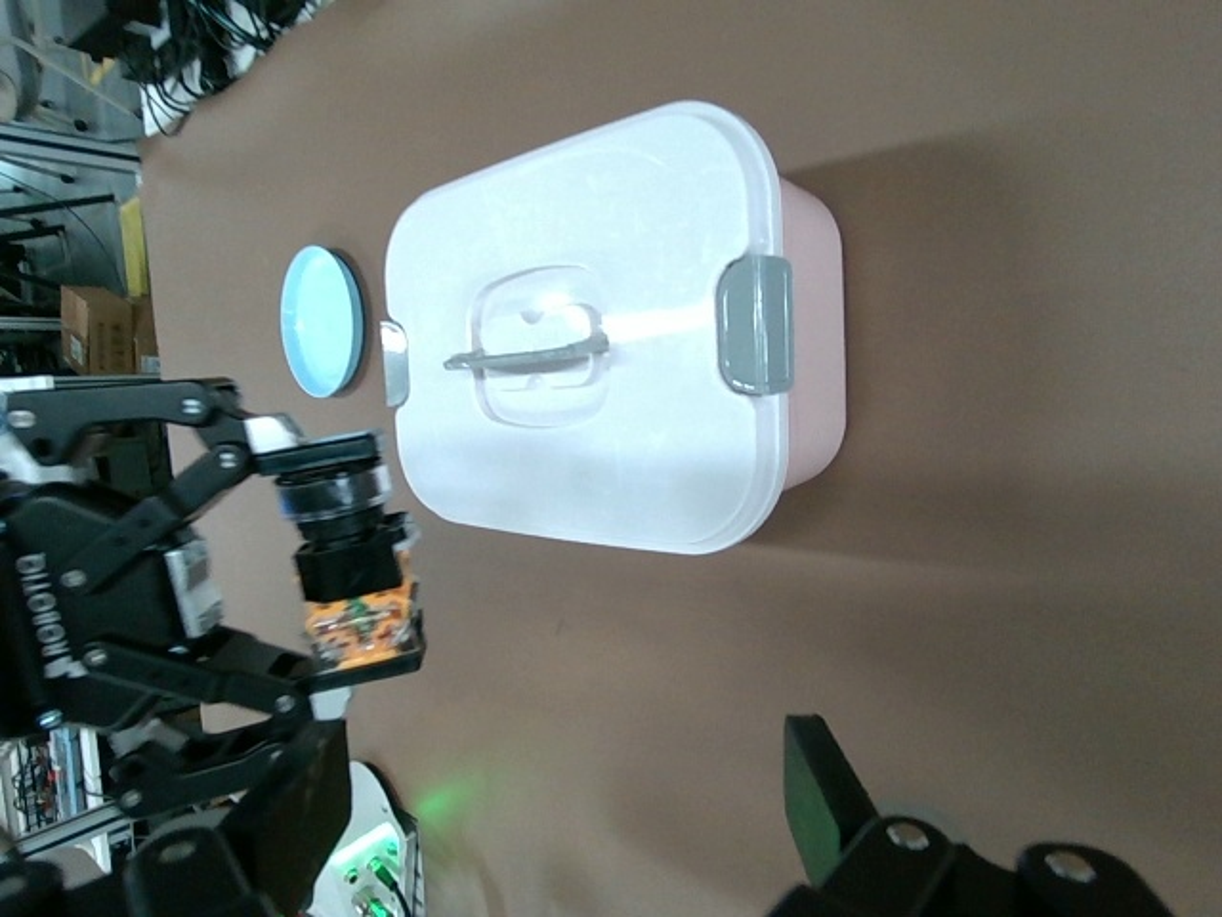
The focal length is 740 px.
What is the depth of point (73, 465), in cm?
22.0
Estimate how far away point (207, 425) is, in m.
0.218
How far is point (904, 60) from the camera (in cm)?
44.3
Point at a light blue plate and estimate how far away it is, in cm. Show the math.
Pixel: (319, 297)
Opposite edges: (322, 247), (322, 396)
Apparent size = 396 − 247 = 149 px
Actual size ≈ 18.4 cm
Depth = focal length × actual size / apparent size = 740 × 18.4 / 149 = 91.4 cm
